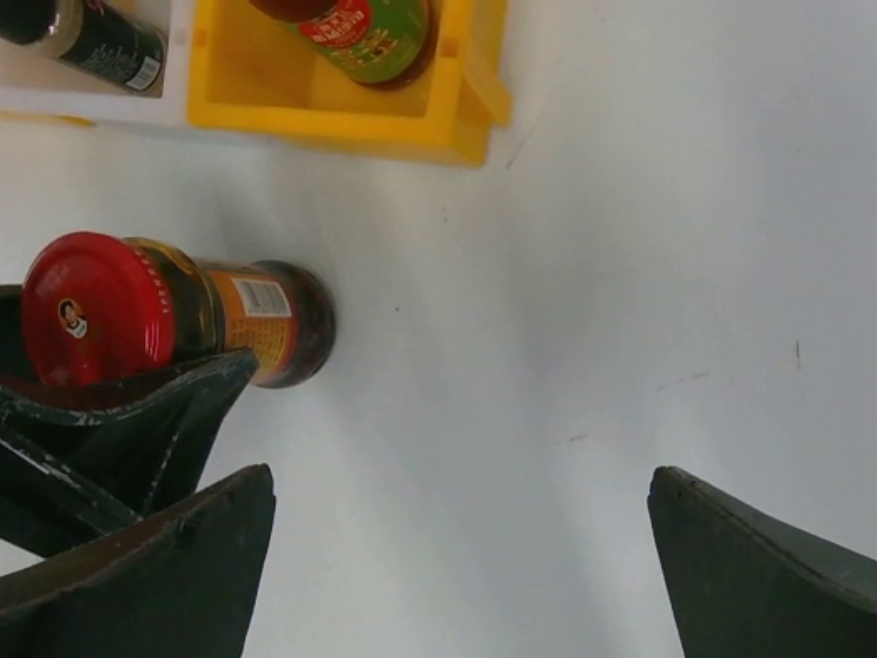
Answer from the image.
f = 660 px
- the red-lidded jar located at (114, 308) horizontal offset from tool tip (mm): 119 left
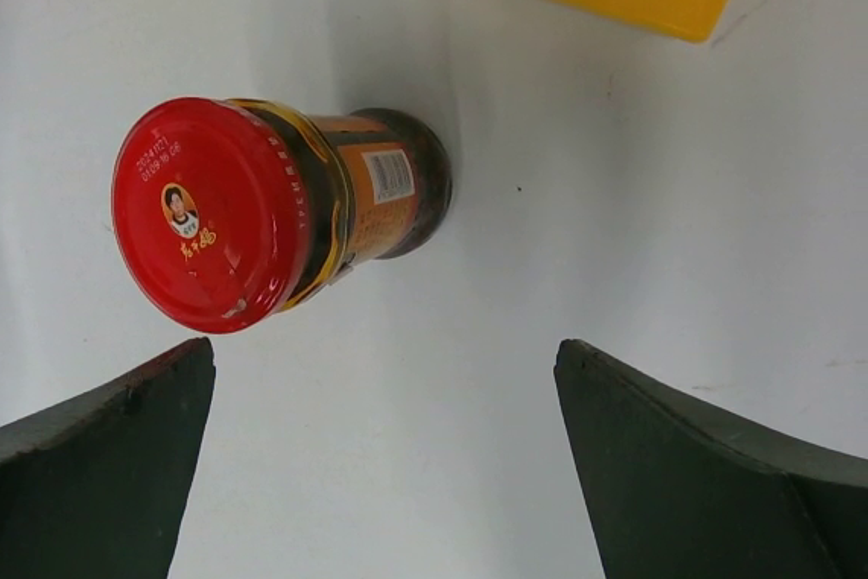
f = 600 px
- the red-lidded jar located at (248, 202) horizontal offset from tool tip (mm): 35 left
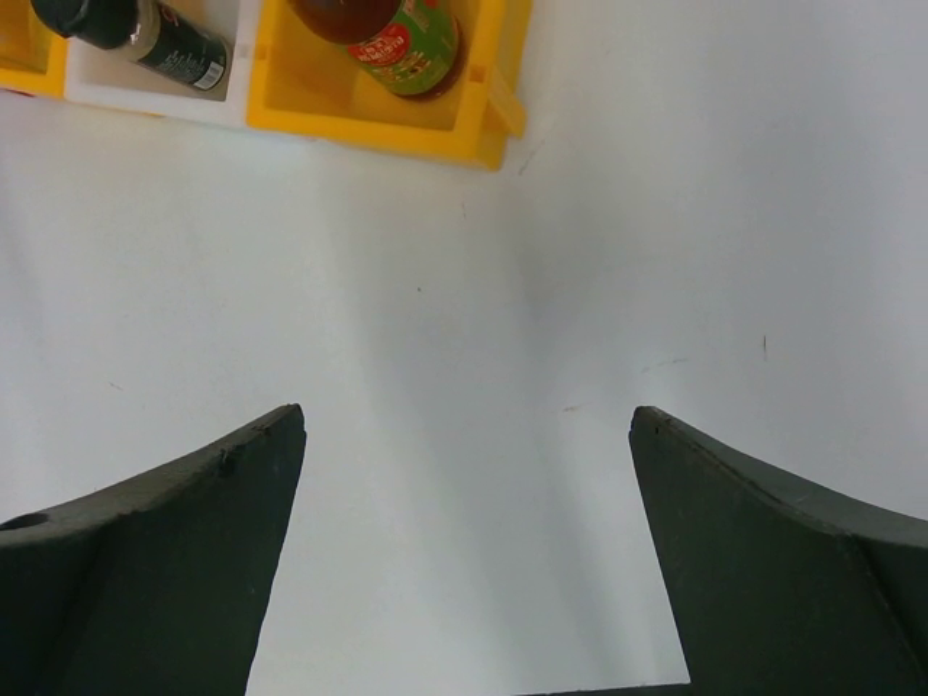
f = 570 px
- the yellow-capped sauce bottle located at (408, 42) horizontal offset from tool tip (mm): 28 left
